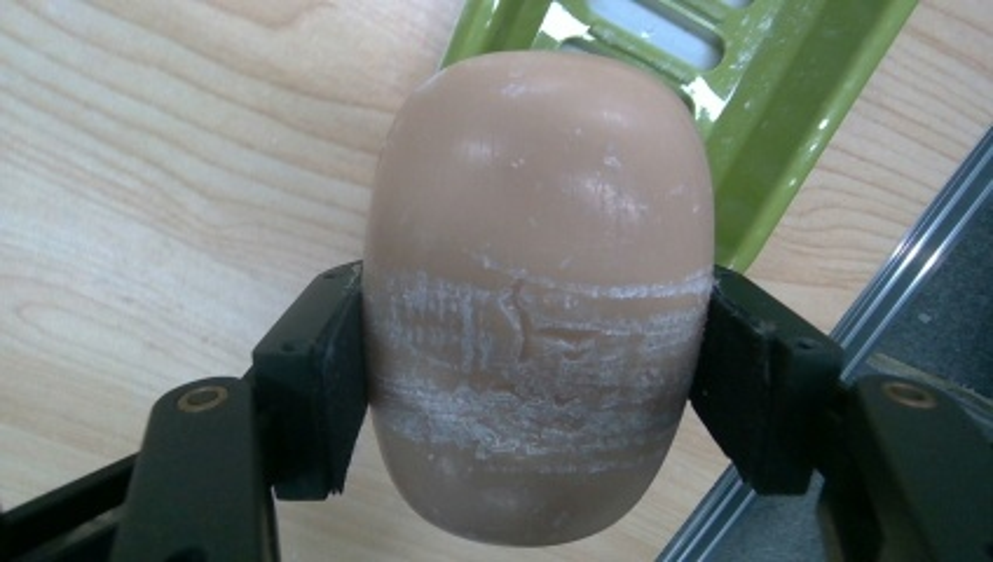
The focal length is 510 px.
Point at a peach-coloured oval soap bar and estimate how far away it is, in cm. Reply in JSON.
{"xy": [535, 275], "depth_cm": 5.9}
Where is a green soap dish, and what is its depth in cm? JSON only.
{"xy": [766, 62], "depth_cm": 13.8}
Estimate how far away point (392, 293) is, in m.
0.066
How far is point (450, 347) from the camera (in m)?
0.064
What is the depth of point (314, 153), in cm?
15.2
